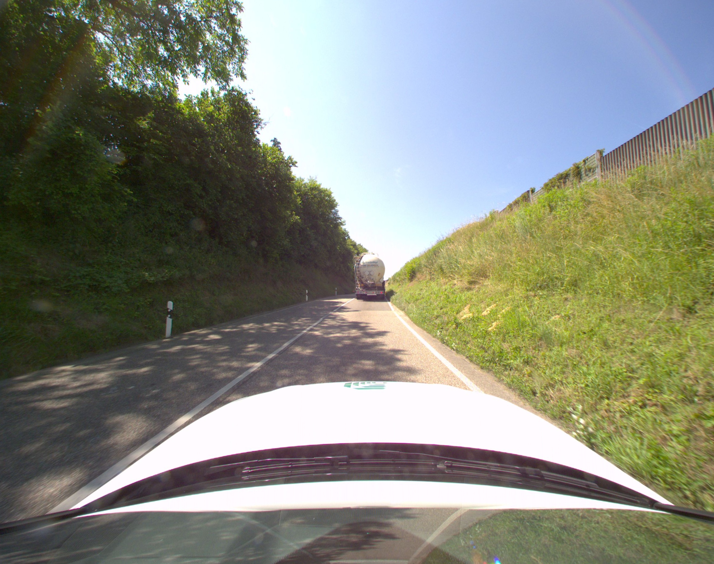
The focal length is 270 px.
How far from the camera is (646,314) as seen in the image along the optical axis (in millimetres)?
3825

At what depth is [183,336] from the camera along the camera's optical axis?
7693 mm

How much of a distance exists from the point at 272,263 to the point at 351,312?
485 inches

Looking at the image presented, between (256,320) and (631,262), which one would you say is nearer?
(631,262)

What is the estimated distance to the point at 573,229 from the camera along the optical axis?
6.60 metres

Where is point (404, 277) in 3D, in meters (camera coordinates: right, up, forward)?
(3.66, 0.25, 23.02)

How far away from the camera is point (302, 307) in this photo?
16235mm

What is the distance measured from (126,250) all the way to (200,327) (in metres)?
3.54

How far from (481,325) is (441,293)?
4.13 m

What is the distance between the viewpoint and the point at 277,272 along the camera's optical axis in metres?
22.2

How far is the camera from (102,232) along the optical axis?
8.97 m

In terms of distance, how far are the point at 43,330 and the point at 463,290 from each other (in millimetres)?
11122

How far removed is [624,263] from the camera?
4.73 metres

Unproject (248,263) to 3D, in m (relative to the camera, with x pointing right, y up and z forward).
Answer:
(-6.75, 1.00, 15.86)

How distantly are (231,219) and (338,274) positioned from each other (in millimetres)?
42450

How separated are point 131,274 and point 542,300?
11.6 meters

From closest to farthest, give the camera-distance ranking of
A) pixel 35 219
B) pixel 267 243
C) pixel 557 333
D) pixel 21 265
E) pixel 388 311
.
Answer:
1. pixel 557 333
2. pixel 21 265
3. pixel 35 219
4. pixel 388 311
5. pixel 267 243

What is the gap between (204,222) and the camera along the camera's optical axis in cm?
1563

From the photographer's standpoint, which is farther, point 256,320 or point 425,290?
point 425,290

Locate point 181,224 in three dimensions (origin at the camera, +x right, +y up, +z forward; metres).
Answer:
(-8.70, 2.67, 12.89)

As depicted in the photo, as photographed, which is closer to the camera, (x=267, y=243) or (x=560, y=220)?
(x=560, y=220)

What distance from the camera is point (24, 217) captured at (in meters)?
7.56

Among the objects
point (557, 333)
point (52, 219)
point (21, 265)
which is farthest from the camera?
point (52, 219)
